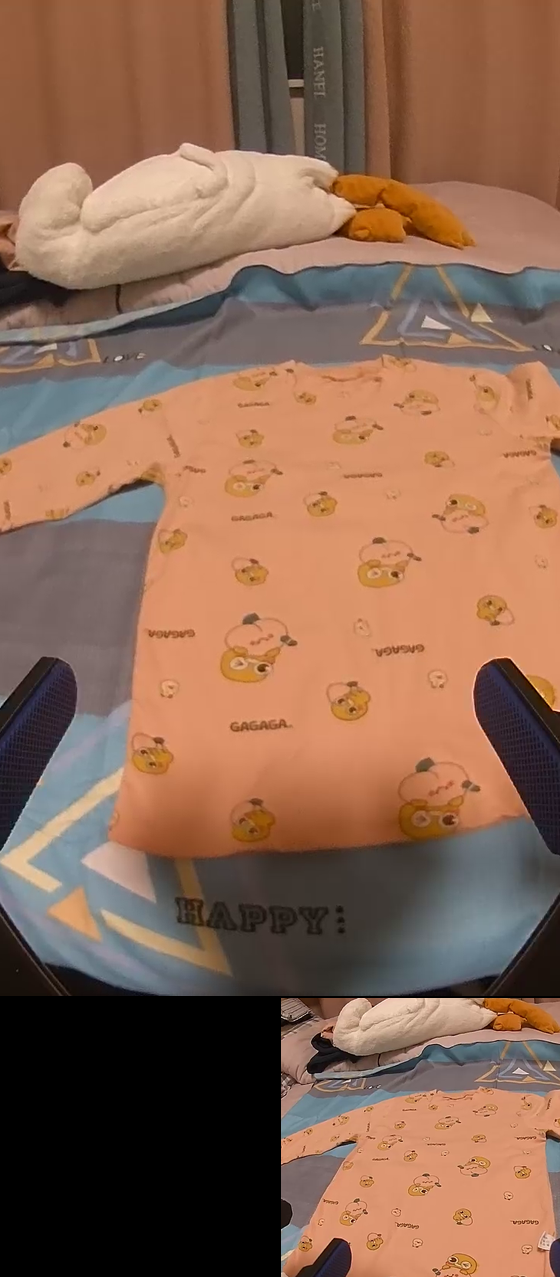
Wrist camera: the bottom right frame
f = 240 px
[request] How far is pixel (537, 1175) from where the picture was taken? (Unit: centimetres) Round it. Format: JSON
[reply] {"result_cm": 30}
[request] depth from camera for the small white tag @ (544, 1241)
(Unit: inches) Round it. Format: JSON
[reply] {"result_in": 9}
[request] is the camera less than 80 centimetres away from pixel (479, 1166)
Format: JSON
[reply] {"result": true}
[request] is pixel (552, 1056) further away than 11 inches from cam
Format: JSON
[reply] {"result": true}
